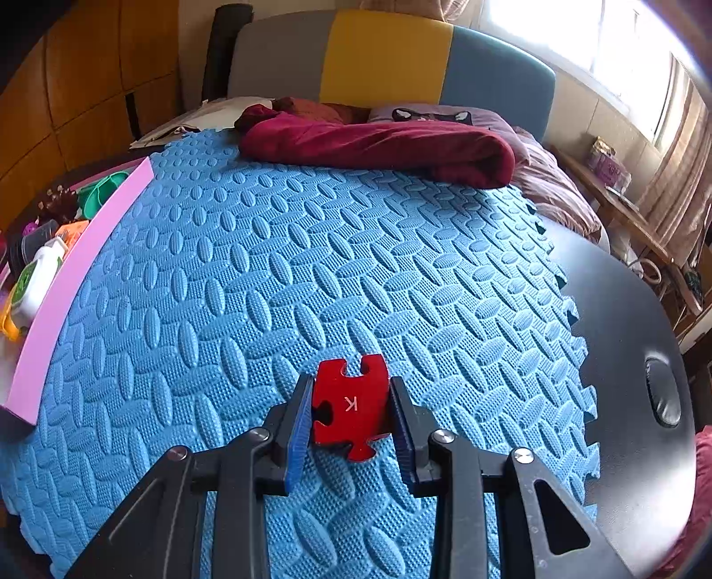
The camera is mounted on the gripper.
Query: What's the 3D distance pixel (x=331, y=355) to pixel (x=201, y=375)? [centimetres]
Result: 6.9
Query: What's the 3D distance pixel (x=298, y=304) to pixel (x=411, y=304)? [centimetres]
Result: 6.8
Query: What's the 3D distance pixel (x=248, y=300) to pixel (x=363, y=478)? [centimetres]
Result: 11.4
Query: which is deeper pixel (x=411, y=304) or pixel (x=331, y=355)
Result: pixel (x=411, y=304)
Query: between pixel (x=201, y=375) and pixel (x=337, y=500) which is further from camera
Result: pixel (x=201, y=375)
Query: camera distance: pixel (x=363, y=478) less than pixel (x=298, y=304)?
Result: yes
